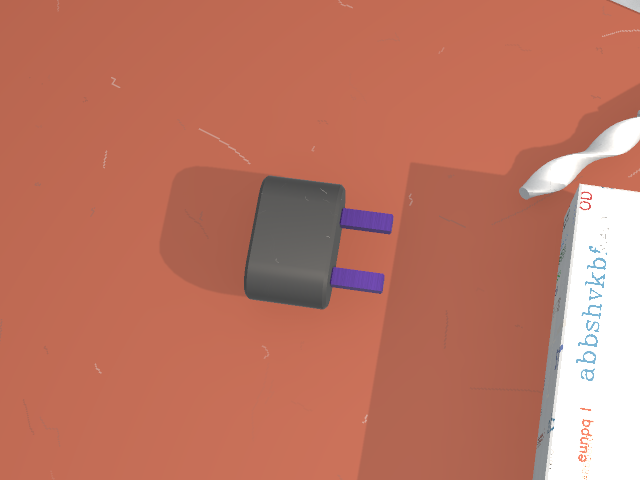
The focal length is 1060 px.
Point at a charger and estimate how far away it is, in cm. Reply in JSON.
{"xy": [305, 243], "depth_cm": 36.4}
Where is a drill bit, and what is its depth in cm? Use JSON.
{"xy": [576, 162], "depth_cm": 38.0}
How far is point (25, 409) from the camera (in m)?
0.377
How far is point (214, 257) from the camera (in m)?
0.389
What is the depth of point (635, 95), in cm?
39.6
